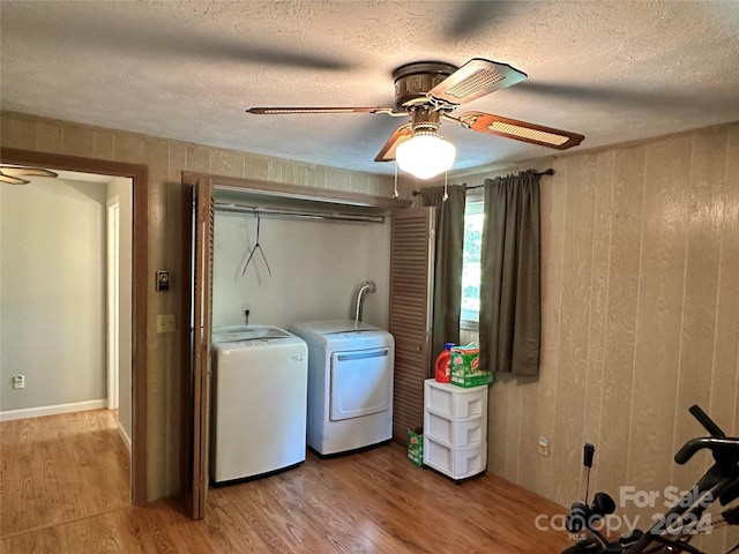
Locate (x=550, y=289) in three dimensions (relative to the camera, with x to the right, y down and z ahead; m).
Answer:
(1.21, 0.08, 3.14)

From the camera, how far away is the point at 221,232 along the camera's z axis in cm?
387

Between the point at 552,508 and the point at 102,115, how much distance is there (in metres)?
3.57

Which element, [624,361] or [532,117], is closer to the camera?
[532,117]

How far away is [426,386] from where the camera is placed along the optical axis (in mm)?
3562

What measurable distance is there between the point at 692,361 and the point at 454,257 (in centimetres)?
172

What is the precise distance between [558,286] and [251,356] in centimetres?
213

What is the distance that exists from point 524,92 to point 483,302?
1.76 m

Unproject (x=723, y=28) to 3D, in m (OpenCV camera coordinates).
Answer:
(1.02, -0.72, 1.35)

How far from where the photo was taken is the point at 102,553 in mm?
2488

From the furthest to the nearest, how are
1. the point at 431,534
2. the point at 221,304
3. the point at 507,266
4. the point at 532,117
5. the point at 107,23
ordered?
1. the point at 221,304
2. the point at 507,266
3. the point at 431,534
4. the point at 532,117
5. the point at 107,23

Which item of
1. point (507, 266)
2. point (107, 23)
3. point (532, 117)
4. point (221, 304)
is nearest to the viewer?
point (107, 23)

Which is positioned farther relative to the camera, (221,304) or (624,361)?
(221,304)

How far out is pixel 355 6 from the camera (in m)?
1.29

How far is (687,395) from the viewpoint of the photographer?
247cm

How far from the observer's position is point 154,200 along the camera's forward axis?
2945 mm

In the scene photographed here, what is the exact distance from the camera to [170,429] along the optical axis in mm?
3080

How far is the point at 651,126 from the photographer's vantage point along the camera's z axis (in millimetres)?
2371

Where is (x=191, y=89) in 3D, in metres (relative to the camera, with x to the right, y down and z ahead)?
(-0.76, -0.80, 2.01)

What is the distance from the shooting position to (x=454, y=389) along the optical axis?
3.34 meters

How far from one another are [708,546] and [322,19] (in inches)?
119

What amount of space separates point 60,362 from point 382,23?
15.3 ft

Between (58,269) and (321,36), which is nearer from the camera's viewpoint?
(321,36)
